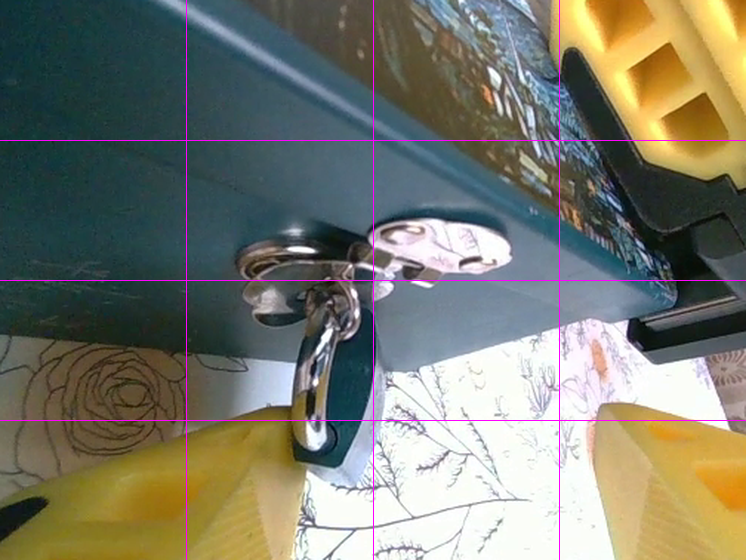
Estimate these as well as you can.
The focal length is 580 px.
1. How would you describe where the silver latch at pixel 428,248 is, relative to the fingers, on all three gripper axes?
Left by 0.3 centimeters, up by 3.8 centimeters, back by 0.9 centimeters
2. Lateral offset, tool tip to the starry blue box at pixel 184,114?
Left by 2.2 centimeters
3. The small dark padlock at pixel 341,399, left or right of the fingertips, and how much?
Left by 1.7 centimeters
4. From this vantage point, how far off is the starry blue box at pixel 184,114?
4.5 centimeters
